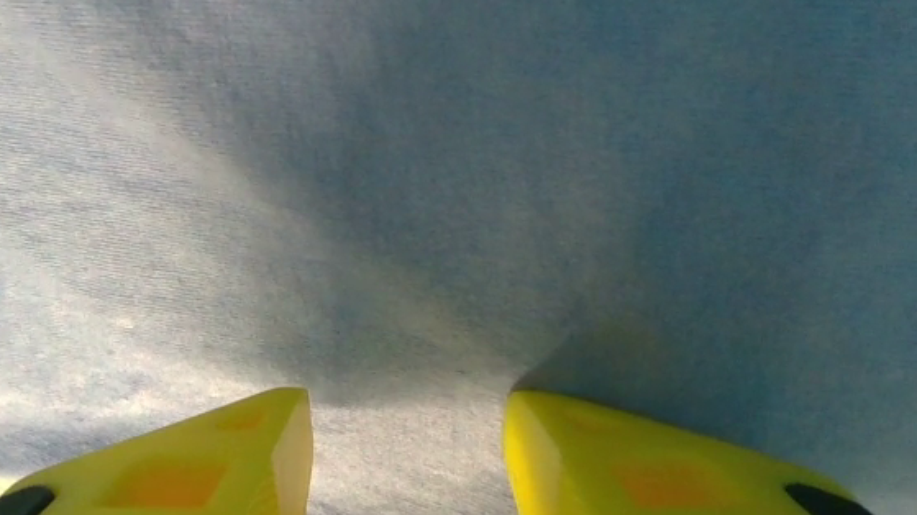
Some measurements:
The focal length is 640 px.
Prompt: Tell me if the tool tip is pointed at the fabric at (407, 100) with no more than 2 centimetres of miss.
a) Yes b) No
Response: b

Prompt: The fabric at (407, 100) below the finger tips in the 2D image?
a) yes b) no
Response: b

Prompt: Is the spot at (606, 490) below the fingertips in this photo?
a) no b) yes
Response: b

